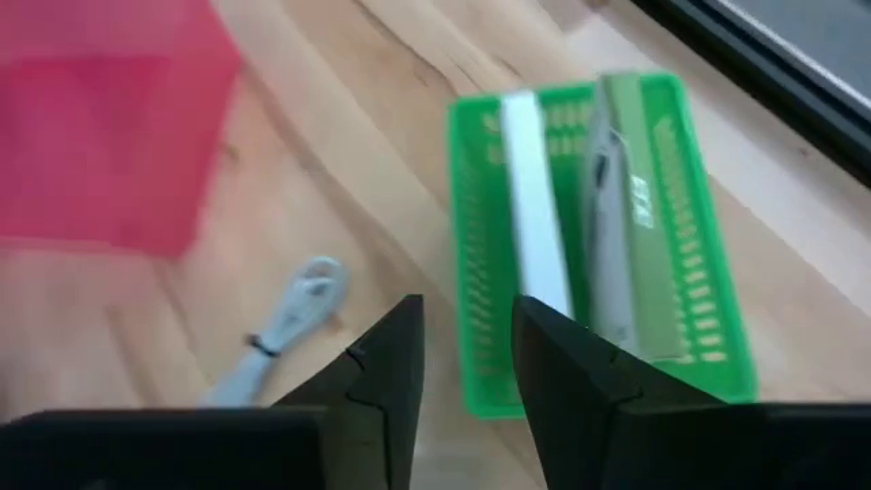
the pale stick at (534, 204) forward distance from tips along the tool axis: 2.8 in
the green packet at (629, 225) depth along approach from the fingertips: 2.4 in
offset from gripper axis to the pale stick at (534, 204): right 1.1 in, up 0.4 in
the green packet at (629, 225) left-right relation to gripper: right
